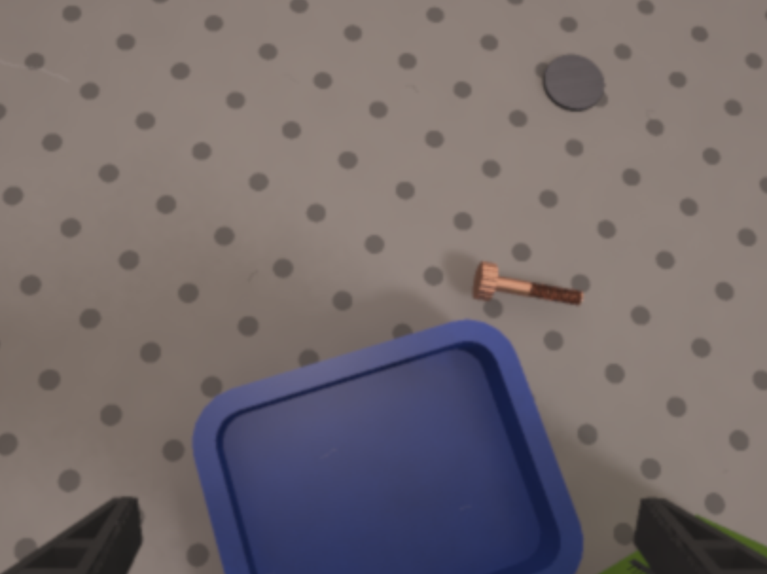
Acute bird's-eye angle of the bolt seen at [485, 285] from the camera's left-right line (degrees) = 9
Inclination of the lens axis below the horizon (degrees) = 73
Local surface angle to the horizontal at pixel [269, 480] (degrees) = 0
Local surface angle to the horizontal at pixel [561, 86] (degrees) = 0
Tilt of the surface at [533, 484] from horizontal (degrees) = 88
